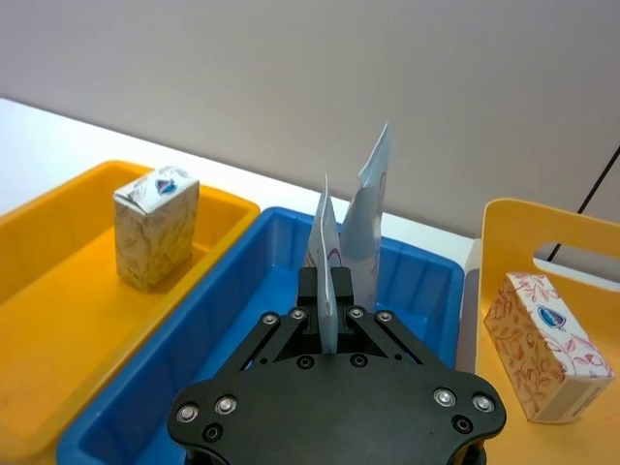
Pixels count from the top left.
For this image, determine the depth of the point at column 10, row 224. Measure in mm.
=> About 269 mm.
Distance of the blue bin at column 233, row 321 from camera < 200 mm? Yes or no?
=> No.
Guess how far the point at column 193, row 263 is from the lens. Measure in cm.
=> About 32.5 cm.
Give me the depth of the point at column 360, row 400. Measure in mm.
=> About 103 mm.
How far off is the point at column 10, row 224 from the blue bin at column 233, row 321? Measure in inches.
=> About 6.9 in.
